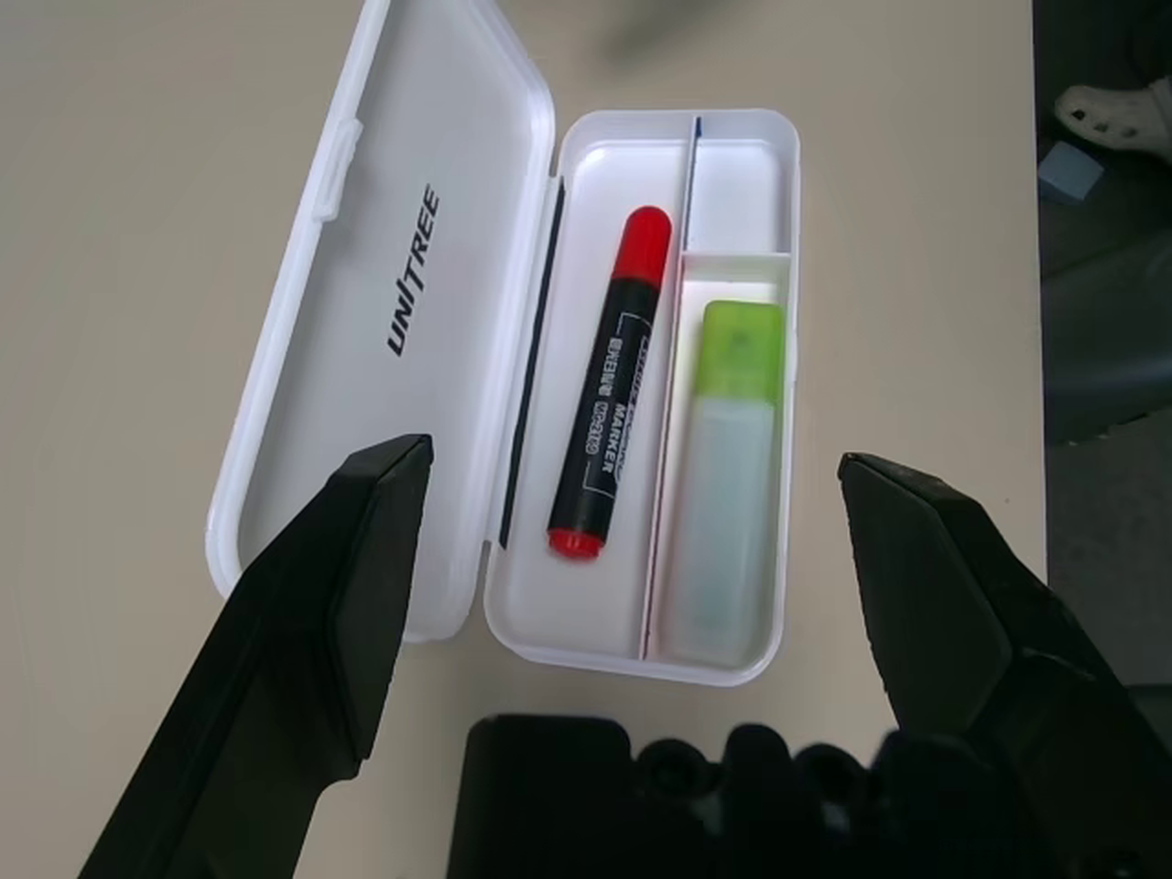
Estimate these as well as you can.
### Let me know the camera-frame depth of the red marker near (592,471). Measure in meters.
It's roughly 0.222 m from the lens.

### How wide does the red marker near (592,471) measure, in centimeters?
Just about 1.7 cm.

